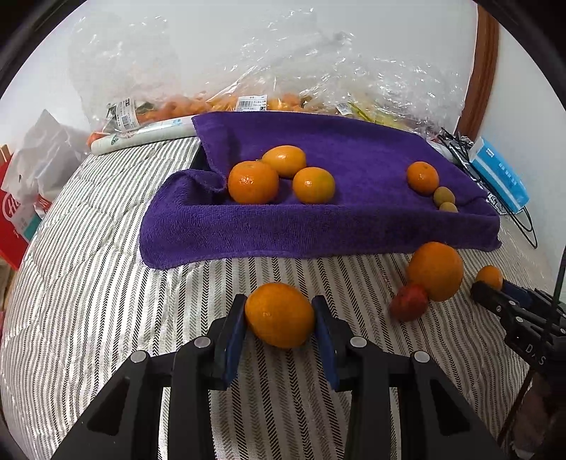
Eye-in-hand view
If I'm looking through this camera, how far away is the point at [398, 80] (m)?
0.272 m
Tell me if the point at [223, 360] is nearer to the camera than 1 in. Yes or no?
No
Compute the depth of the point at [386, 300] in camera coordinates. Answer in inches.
5.3 in
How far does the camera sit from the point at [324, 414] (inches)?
3.4 in
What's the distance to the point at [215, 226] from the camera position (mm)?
127 mm
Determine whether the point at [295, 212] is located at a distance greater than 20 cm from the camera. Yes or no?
No
